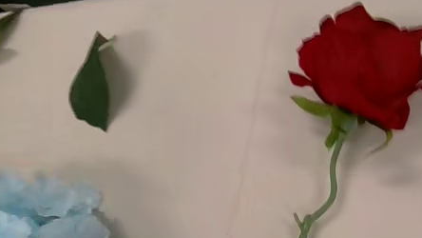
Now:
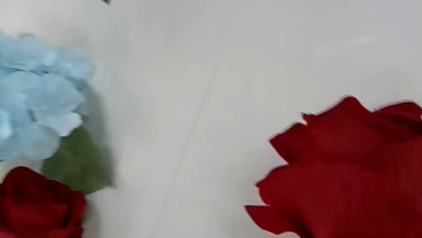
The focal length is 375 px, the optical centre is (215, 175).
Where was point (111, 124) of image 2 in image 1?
out of view
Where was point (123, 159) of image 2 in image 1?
out of view
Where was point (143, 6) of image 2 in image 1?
[147, 134]
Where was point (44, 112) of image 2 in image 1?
out of view
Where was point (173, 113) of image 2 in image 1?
[202, 236]
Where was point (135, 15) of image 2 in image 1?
[140, 143]
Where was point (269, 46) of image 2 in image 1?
[283, 173]
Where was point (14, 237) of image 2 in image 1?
out of view
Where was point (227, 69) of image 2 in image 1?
[249, 195]
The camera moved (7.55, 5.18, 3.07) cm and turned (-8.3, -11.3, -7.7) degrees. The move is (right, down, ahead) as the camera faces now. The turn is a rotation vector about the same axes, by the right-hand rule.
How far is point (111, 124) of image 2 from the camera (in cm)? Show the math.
Match in image 1: out of view, so can't triangulate
Estimated depth ≈ 30.1 cm
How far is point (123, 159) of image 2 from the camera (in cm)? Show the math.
Match in image 1: out of view, so can't triangulate
Estimated depth ≈ 28.4 cm
